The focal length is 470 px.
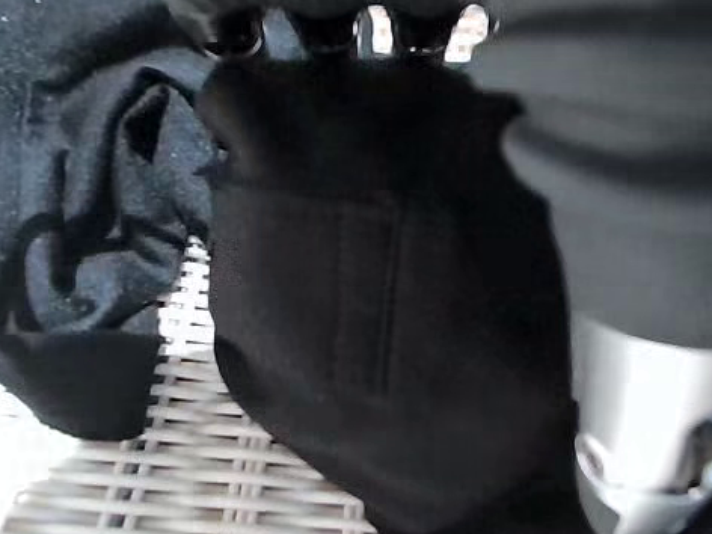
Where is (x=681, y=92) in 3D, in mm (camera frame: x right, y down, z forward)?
(31, -17, 47)

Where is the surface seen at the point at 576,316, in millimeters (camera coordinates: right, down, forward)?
(33, 7, 71)

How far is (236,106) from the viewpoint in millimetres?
116

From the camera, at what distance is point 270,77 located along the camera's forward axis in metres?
0.119

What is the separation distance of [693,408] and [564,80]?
0.046 meters

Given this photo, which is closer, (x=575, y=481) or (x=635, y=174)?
(x=635, y=174)

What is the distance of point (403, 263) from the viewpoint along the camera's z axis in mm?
91

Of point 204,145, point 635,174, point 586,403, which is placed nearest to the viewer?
point 635,174

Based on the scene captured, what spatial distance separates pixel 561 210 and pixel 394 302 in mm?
38

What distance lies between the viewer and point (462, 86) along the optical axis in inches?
4.24

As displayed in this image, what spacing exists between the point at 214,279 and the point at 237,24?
0.197 feet

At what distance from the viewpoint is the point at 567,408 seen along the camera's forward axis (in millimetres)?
83

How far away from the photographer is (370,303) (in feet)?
0.309

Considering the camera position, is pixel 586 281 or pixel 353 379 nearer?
pixel 586 281

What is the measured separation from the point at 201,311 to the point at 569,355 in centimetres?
10.8

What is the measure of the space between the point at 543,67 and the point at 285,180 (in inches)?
2.41

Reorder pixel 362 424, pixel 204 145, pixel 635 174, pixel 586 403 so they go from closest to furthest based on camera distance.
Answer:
pixel 635 174, pixel 586 403, pixel 362 424, pixel 204 145

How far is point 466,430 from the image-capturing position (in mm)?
88

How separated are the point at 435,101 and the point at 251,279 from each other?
0.058 m

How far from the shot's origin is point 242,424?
134 millimetres

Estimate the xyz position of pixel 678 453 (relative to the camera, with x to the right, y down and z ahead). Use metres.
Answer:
(0.046, 0.027, 0.068)

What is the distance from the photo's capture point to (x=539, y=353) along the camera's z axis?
8.6 cm

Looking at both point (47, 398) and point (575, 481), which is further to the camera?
point (47, 398)
